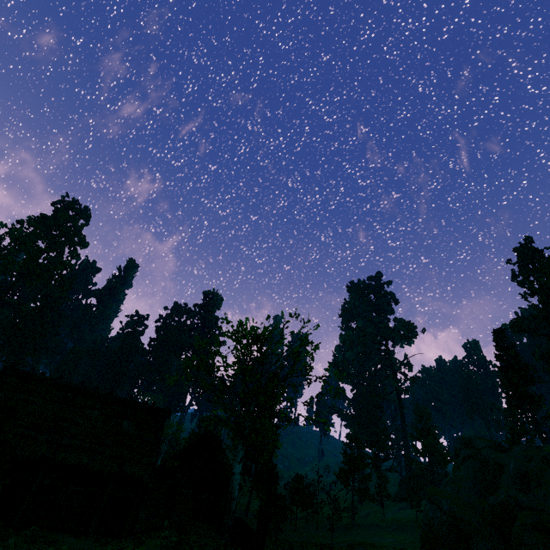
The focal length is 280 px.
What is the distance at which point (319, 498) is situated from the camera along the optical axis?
65.4m

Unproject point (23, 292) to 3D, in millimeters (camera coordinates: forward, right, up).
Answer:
(76625, -70040, -4909)

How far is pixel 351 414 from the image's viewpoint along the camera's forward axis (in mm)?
76062

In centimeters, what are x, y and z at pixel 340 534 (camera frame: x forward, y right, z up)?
(3631, 868, -3433)

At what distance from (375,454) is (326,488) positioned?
65.4 feet

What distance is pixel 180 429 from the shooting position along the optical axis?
63156mm

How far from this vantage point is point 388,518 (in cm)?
3994

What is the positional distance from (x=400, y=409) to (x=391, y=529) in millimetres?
37701

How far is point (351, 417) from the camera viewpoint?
7369 centimetres

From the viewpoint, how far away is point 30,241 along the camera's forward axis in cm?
6419

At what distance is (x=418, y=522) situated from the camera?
121 ft

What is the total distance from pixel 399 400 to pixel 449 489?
129 ft

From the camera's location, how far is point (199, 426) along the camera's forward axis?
2232 inches

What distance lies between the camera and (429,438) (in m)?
54.1

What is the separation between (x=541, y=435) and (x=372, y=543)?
27161 millimetres

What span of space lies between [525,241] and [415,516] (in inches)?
2327

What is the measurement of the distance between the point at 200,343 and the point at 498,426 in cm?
8677

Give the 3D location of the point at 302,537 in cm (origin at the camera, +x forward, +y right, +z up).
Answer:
(3247, 320, -3100)
